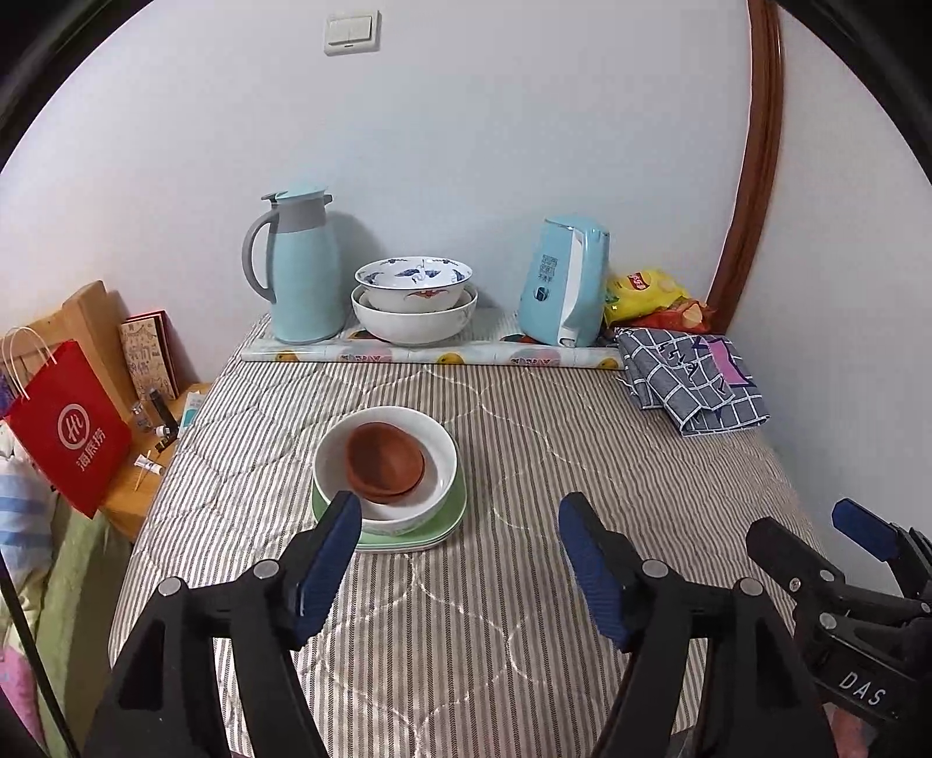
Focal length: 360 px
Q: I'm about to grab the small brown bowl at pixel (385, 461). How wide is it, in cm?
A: 7.2
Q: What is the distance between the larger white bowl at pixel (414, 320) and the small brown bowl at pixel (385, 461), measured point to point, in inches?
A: 8.8
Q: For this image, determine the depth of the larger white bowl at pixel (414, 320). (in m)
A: 0.466
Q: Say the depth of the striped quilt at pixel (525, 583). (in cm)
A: 28.9
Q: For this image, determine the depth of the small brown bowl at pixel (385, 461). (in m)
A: 0.313
